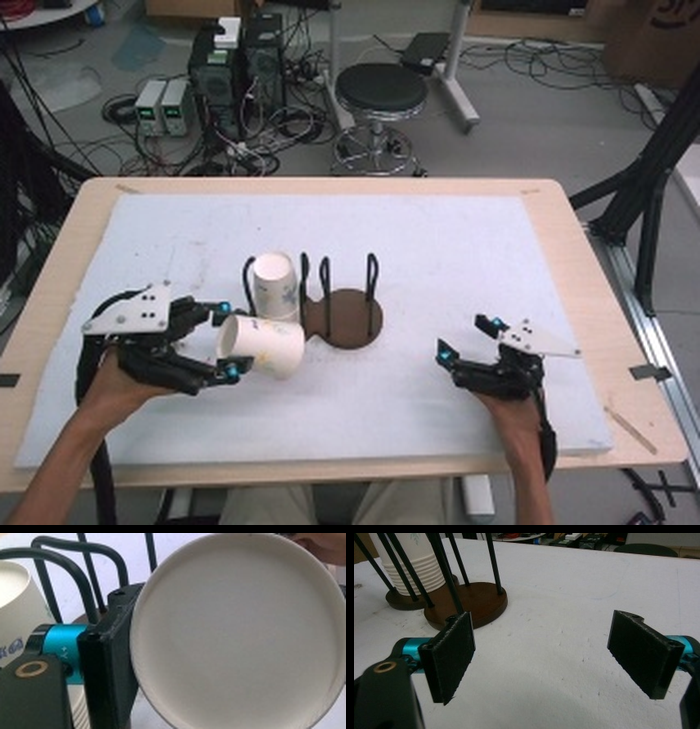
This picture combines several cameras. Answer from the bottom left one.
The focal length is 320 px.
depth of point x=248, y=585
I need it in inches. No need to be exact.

I'd estimate 3 in.

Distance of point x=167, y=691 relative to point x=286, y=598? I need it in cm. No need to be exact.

My estimate is 4 cm.

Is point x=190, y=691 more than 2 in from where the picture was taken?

Yes.

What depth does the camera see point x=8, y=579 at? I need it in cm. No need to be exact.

Around 17 cm.

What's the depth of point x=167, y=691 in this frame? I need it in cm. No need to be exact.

It's roughly 8 cm from the lens.

